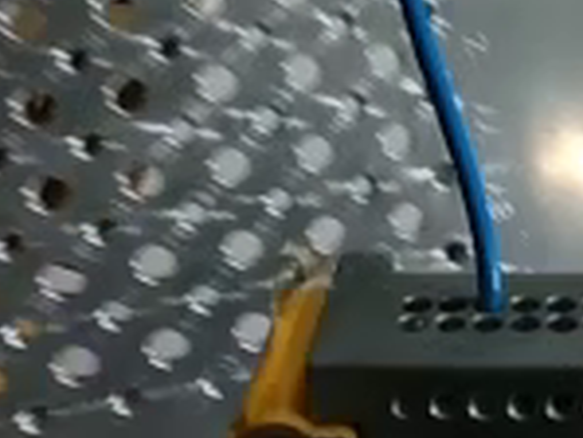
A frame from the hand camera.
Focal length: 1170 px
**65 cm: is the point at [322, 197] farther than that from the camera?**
No.

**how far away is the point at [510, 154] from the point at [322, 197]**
4.8 cm.

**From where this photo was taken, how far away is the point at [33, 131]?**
28.1 cm.

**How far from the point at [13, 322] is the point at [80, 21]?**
7.0 cm.

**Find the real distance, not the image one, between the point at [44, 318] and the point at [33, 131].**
4.3 cm.

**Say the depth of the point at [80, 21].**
28.0 cm.

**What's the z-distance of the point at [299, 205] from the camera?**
28.5 cm.

